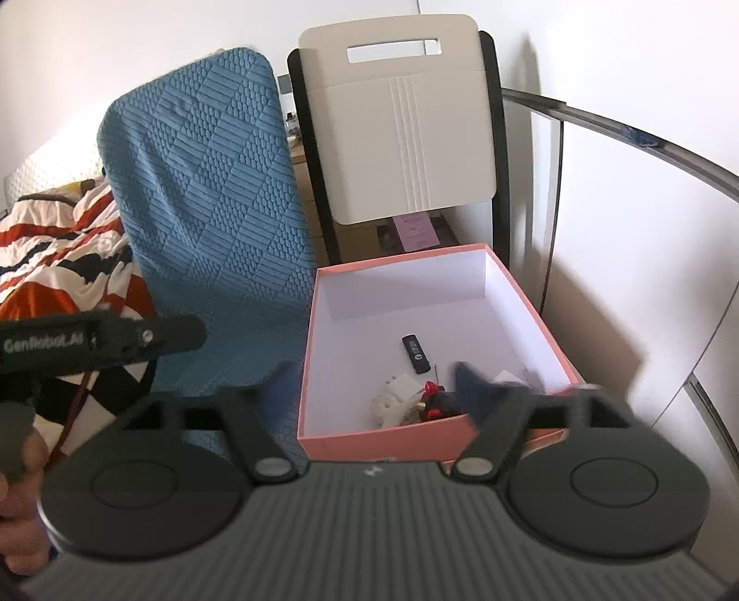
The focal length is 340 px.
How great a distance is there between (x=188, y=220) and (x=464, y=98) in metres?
0.48

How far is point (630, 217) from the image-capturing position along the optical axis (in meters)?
0.33

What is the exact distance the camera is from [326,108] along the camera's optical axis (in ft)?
1.41

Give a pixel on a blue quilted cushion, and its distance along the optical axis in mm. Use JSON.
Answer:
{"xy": [208, 222], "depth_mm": 515}

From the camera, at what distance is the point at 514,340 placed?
48.1cm

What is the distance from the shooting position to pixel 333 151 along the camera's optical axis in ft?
1.52

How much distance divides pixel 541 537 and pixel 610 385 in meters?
0.52

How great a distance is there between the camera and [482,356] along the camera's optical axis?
0.49 metres

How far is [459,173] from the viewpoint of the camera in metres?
0.49

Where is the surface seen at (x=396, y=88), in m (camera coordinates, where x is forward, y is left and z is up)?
(0.419, -0.027, 0.283)

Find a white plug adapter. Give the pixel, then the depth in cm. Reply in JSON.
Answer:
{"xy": [393, 393], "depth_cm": 45.6}

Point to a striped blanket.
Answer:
(60, 264)

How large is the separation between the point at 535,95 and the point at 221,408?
1.931ft

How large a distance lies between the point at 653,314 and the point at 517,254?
370mm

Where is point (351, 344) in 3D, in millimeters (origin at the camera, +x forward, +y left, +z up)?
(547, 40, -84)

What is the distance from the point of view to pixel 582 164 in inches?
15.95

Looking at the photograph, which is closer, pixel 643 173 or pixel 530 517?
pixel 530 517

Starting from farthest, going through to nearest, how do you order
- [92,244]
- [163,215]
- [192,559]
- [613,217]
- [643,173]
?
[92,244] → [163,215] → [613,217] → [643,173] → [192,559]

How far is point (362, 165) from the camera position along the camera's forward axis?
1.569 ft

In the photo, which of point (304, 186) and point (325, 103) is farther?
point (304, 186)
